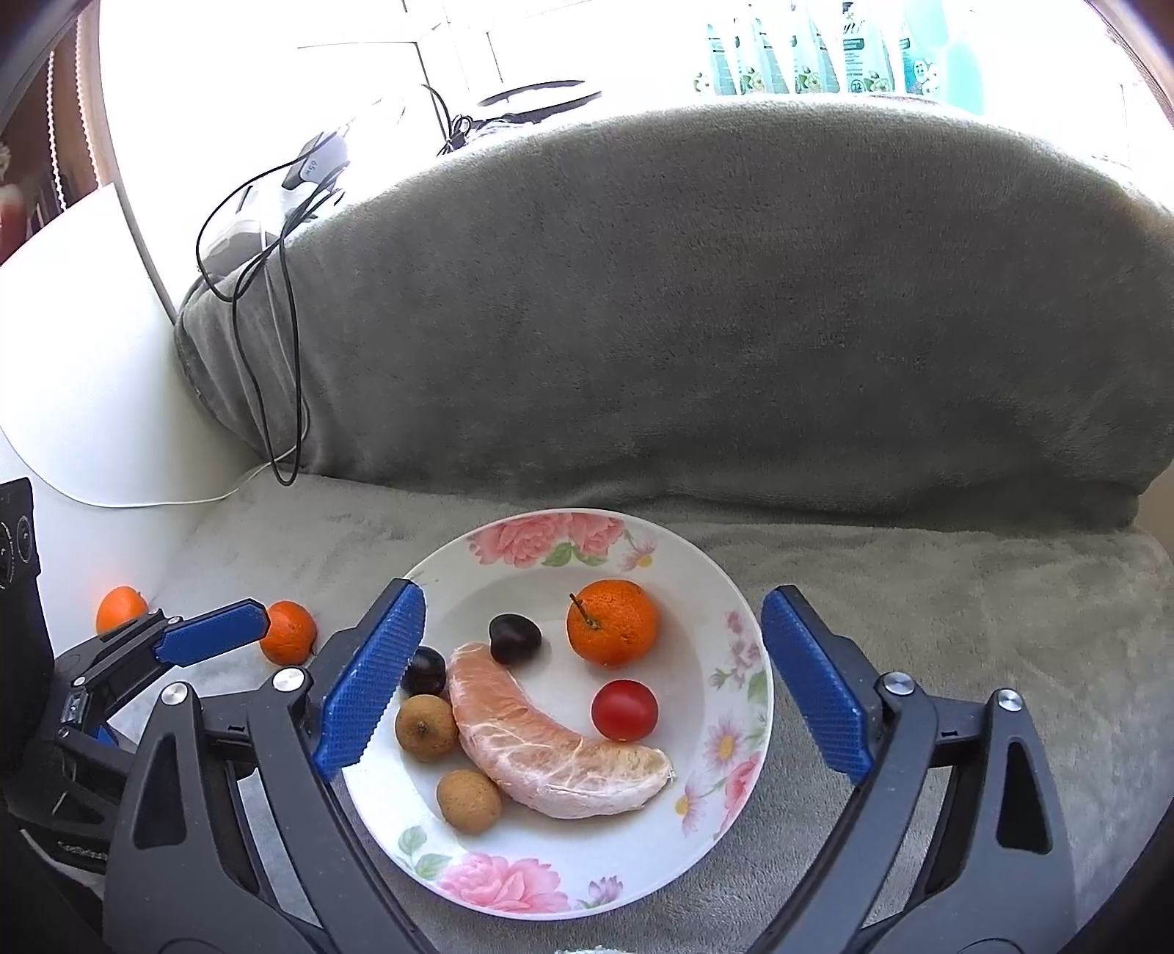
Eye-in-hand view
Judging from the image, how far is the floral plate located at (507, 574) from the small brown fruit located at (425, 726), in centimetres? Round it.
Roughly 9 cm in a straight line.
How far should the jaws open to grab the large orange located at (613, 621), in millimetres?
I'd put it at 36 mm.
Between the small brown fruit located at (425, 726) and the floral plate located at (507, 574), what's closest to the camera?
Pretty sure it's the small brown fruit.
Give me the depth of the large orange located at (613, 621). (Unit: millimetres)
The camera is 163 mm from the large orange located at (613, 621).
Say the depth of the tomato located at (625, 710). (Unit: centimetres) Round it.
The camera is 15 cm from the tomato located at (625, 710).
